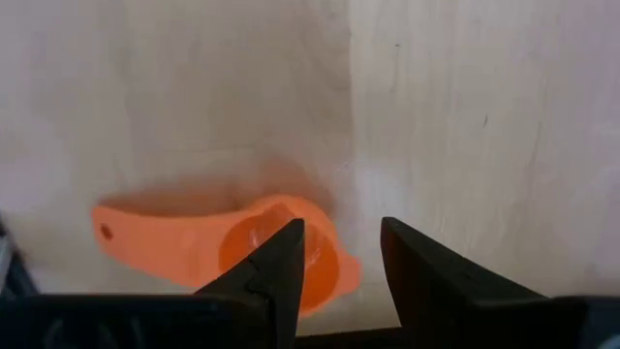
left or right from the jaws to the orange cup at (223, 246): Left.
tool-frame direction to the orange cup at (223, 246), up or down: Down.
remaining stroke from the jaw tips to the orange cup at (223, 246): 37 millimeters.
